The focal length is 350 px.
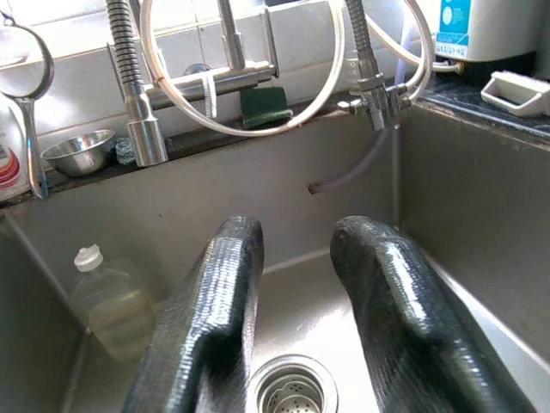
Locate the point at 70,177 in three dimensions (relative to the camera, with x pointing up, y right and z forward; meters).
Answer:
(0.036, -0.254, 0.420)

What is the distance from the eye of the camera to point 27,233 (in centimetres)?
42.7

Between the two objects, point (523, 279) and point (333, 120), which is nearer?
point (523, 279)

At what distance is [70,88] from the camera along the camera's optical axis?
41.7 cm

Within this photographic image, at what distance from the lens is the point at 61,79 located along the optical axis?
16.18 inches

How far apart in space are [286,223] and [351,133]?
0.534 ft

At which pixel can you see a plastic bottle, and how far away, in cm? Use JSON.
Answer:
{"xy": [110, 301], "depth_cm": 42.6}

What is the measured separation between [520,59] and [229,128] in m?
0.353

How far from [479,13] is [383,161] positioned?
211 millimetres

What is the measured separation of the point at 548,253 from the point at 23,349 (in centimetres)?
54.0

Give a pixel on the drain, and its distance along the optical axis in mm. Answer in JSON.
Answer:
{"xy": [292, 391], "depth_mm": 407}

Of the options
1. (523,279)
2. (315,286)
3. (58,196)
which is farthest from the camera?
(315,286)

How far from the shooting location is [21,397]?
0.355m

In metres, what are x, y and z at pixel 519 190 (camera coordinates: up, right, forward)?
(0.015, 0.227, 0.320)

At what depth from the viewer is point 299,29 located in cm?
45.7

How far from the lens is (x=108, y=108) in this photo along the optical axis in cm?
43.7

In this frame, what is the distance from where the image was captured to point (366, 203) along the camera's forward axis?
0.548 meters

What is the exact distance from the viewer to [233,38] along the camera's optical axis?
40.3cm

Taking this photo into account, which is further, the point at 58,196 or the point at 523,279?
the point at 58,196
